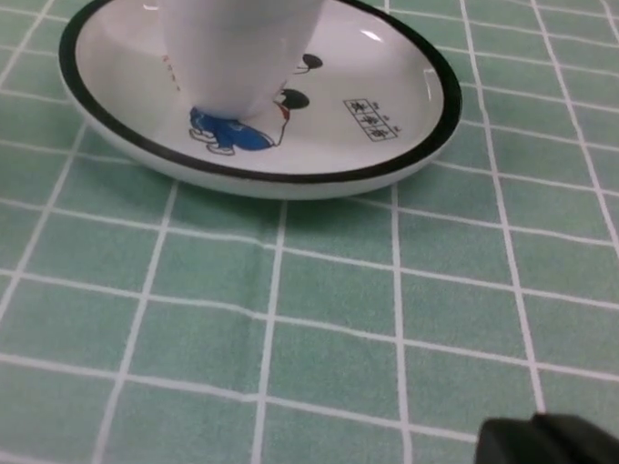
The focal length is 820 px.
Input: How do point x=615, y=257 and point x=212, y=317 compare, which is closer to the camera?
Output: point x=212, y=317
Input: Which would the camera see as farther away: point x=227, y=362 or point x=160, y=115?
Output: point x=160, y=115
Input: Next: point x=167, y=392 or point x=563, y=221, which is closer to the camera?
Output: point x=167, y=392
